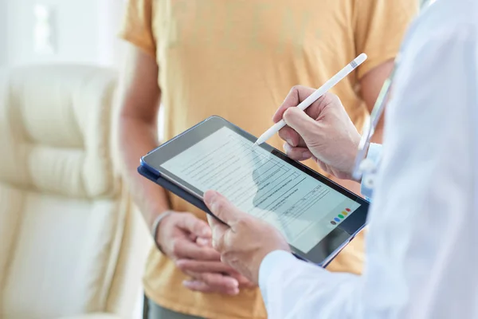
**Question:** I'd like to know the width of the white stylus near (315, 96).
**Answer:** 0.9 cm.

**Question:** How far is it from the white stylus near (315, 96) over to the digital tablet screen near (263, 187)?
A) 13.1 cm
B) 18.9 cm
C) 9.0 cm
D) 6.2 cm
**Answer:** A

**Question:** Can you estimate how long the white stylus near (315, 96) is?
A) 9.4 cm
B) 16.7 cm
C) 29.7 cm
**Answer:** B

